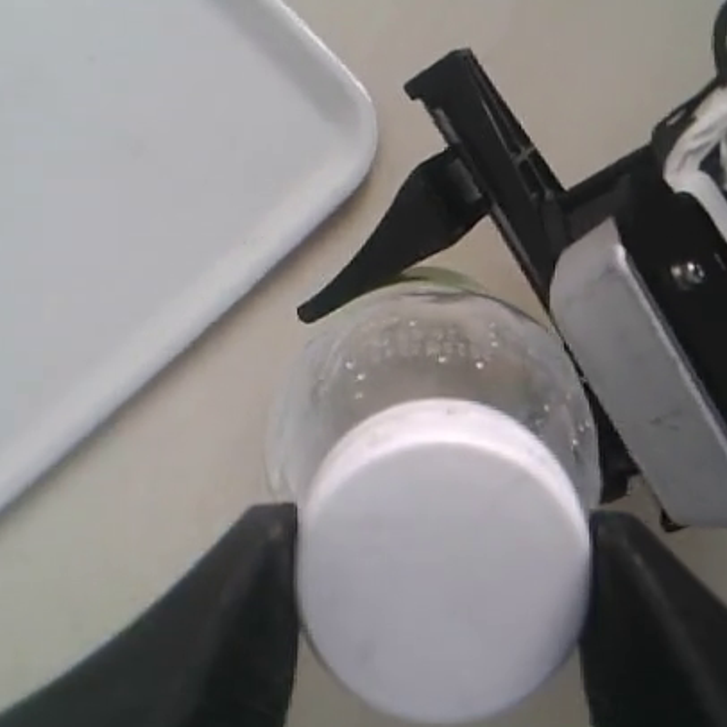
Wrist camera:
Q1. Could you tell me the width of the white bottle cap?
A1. 34 millimeters

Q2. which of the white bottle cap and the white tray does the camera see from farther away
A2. the white tray

